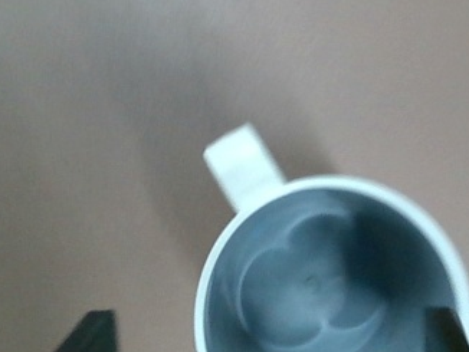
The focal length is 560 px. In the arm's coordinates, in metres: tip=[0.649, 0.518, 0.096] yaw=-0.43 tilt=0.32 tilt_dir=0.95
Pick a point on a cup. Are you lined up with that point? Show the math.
Cup: at (325, 269)
Going straight down, the gripper lands at: (271, 288)
Gap right in the picture ~ 0.025 m
Gap up in the picture ~ 0.008 m
Picture right, in the arm's axes = (cos(yaw), sin(yaw)) = (cos(-0.43), sin(-0.43)) = (0.909, -0.417)
Picture up, in the arm's axes = (-sin(yaw), cos(yaw)) = (0.417, 0.909)
Move = gap right * picture right + gap up * picture up = 0.025 * (0.909, -0.417) + 0.008 * (0.417, 0.909) = (0.026, -0.003) m
Target = tip + move = (0.649, 0.518) + (0.026, -0.003) = (0.675, 0.515) m
Distance to move = sqrt(0.026**2 + (-0.003)**2) = 0.026 m
Lined up (within 0.02 m)? 0.026 >= 0.02, so no
